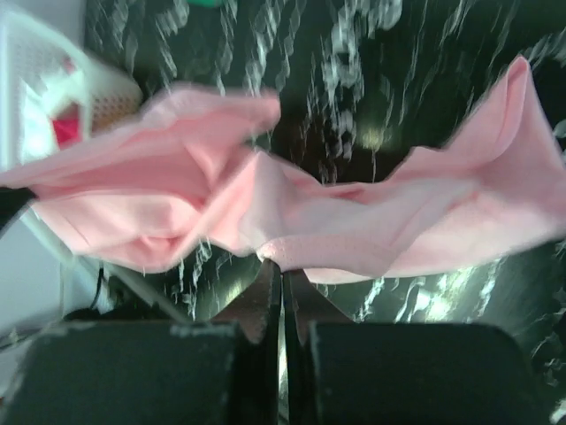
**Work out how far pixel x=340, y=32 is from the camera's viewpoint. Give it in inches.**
13.8 in

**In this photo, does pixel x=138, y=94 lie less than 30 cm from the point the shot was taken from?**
No

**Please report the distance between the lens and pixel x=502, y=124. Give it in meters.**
0.269 m

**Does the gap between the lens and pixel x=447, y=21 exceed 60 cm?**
No

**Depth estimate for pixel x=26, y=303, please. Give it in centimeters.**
81.2 cm

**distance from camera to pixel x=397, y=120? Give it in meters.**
0.337 m

